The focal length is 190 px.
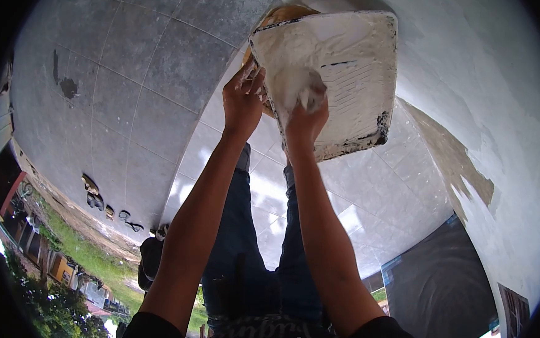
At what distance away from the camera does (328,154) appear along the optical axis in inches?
19.22

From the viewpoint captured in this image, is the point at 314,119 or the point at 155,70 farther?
the point at 155,70

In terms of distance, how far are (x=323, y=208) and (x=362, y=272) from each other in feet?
9.152

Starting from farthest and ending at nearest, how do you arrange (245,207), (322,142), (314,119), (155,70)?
1. (155,70)
2. (245,207)
3. (322,142)
4. (314,119)

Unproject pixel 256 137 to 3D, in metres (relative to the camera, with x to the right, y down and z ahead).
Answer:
(-0.071, -0.161, 0.966)

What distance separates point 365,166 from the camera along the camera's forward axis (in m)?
1.102

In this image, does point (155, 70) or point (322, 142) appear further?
point (155, 70)

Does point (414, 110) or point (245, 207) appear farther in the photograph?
point (414, 110)

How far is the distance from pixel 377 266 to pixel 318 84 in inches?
122.23

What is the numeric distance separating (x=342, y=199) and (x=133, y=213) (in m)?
1.858

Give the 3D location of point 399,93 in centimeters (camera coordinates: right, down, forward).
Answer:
(58.1, -34.5, 66.2)

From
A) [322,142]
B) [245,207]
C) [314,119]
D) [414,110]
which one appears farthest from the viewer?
[414,110]

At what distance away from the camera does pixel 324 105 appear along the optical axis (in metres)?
0.314

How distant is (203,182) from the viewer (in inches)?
11.05

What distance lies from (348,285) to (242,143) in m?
0.301

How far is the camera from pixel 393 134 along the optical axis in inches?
37.32

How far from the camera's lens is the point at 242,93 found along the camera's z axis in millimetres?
276

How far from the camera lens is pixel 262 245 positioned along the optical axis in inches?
65.27

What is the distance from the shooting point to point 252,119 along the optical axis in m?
0.288

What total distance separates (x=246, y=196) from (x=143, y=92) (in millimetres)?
837

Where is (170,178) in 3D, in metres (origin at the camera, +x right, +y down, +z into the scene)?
(-0.687, 0.063, 1.189)

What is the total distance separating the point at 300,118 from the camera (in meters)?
0.303

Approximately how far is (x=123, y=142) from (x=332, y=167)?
1389mm
